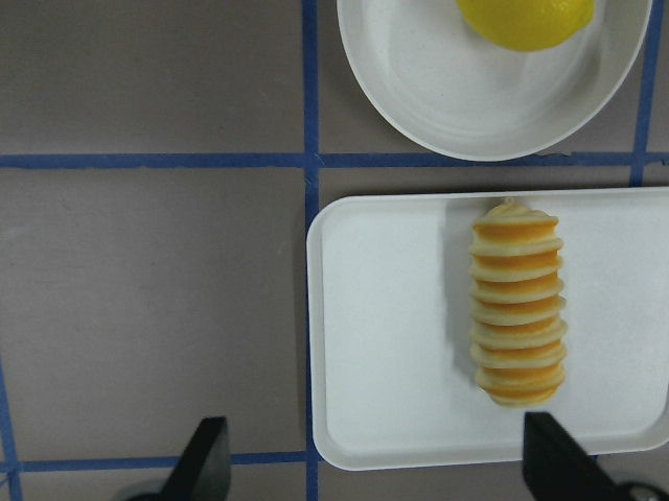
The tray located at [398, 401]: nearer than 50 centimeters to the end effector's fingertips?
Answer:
Yes
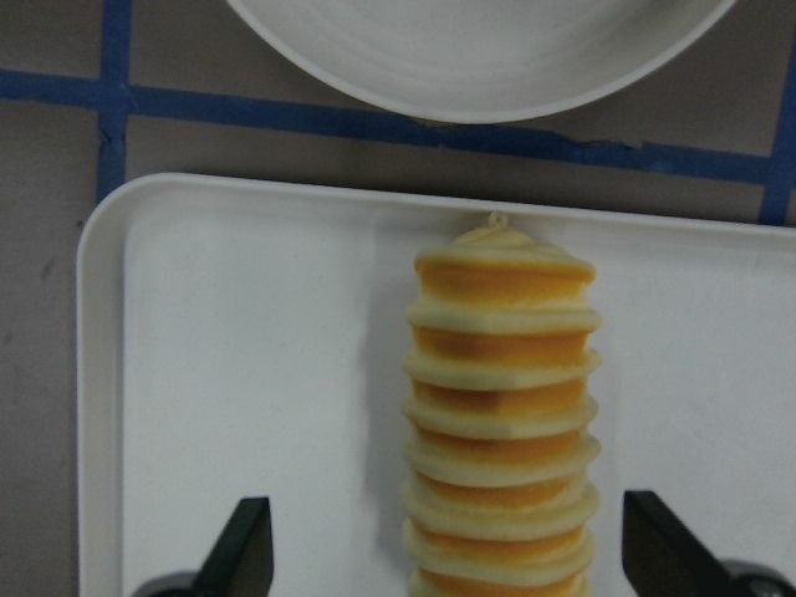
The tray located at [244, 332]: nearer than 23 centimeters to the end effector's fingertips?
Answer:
Yes
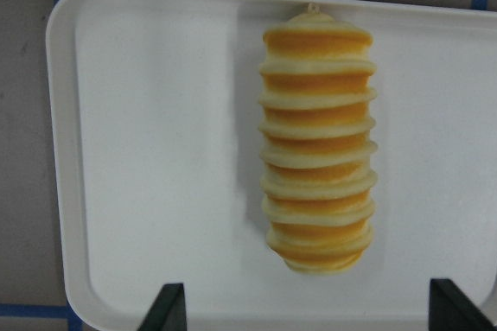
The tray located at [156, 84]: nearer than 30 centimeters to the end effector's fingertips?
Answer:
Yes
